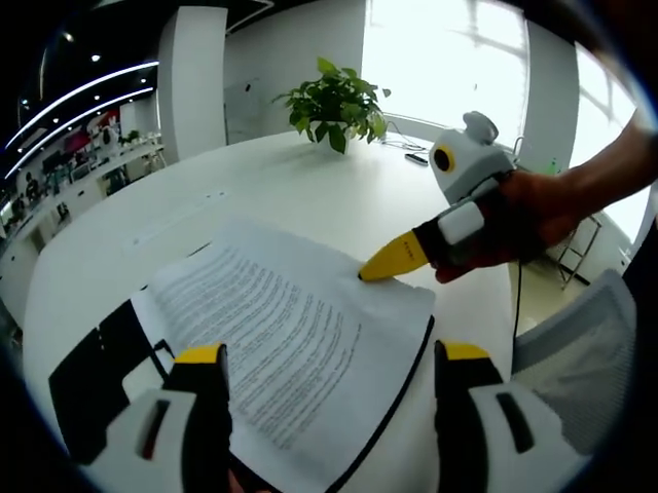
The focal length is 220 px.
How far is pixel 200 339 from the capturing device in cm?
16.8

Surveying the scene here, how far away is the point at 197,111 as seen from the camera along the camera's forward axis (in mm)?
1866

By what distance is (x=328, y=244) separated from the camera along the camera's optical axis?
0.310 metres

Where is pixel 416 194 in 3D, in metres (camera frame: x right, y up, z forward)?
(0.209, 0.126, 0.488)

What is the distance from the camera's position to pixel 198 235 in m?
0.315

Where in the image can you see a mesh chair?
[586, 340]

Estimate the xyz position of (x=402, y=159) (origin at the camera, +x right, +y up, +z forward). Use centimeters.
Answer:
(28.6, 34.8, 78.6)

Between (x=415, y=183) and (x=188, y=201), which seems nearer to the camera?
(x=188, y=201)

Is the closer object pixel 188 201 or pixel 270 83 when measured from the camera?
pixel 188 201

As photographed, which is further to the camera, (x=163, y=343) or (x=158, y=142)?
(x=158, y=142)

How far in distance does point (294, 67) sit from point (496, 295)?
2963mm

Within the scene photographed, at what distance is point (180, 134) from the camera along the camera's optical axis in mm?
1828

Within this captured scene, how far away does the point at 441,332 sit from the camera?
19.9 cm

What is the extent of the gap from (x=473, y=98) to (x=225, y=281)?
238.6 cm

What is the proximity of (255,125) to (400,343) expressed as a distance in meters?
3.322

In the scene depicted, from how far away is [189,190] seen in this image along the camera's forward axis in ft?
1.542

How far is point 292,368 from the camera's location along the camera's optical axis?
0.523 feet

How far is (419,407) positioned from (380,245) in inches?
8.94
